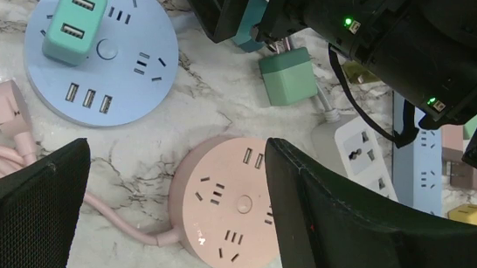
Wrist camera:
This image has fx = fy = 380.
Does reaching the dark teal plug adapter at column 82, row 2 with the camera take a longer move than reaching the white power strip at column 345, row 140?
Answer:
No.
If the dark teal plug adapter were knocked straight sideways toward the farther of the photo's left and right edges, which edge would it head for, right or left?
Answer:
Right.
With sorted(objs, key=lambda o: o.x), would the dark teal plug adapter appear before or after a detection at the image's centre column?
Answer:
Before.
In the camera image, if the gripper moves a little to the right, is it moving away from or toward the white power strip?
Answer:
Toward.
Imagine walking toward the camera from a point far beyond both objects along its line of sight. Which would you reach second, the dark teal plug adapter or the white power strip?
Answer:
The dark teal plug adapter.
